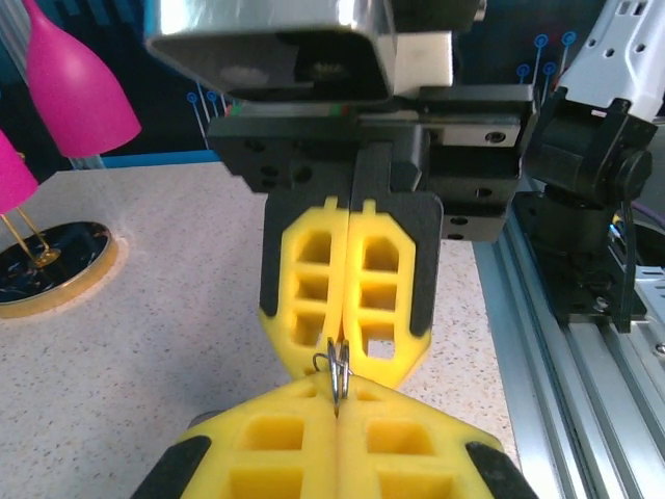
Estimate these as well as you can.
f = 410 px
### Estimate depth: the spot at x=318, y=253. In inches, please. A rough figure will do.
Relative to the camera, the spot at x=318, y=253 sits at a depth of 5 inches.

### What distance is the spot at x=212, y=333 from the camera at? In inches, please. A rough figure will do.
The camera sees the spot at x=212, y=333 at a depth of 15 inches.

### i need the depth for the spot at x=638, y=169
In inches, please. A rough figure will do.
The spot at x=638, y=169 is at a depth of 12 inches.

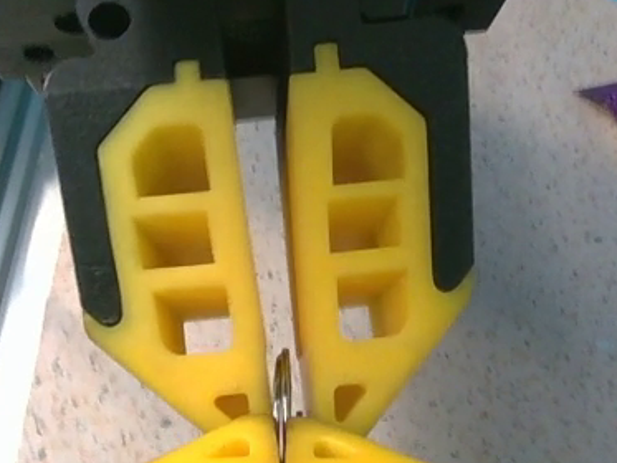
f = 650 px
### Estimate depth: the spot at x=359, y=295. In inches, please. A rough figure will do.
Relative to the camera, the spot at x=359, y=295 sits at a depth of 4 inches.

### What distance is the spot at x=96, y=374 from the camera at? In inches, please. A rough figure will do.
The camera sees the spot at x=96, y=374 at a depth of 12 inches.

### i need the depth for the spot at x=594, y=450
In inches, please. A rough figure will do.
The spot at x=594, y=450 is at a depth of 12 inches.

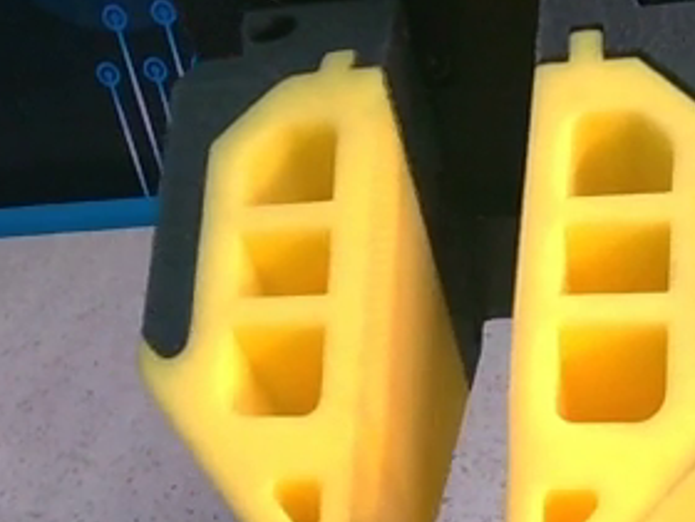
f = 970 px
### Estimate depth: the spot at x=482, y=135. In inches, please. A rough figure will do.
Relative to the camera, the spot at x=482, y=135 sits at a depth of 5 inches.

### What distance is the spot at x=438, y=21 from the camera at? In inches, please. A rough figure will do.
The camera sees the spot at x=438, y=21 at a depth of 5 inches.

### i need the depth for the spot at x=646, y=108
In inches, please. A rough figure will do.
The spot at x=646, y=108 is at a depth of 4 inches.

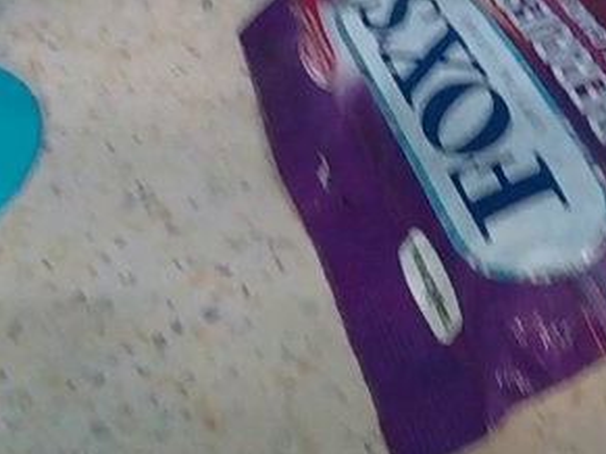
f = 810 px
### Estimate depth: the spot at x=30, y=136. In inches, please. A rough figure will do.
Relative to the camera, the spot at x=30, y=136 sits at a depth of 9 inches.

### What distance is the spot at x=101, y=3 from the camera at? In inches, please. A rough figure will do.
The camera sees the spot at x=101, y=3 at a depth of 10 inches.

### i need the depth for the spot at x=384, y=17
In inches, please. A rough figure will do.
The spot at x=384, y=17 is at a depth of 8 inches.

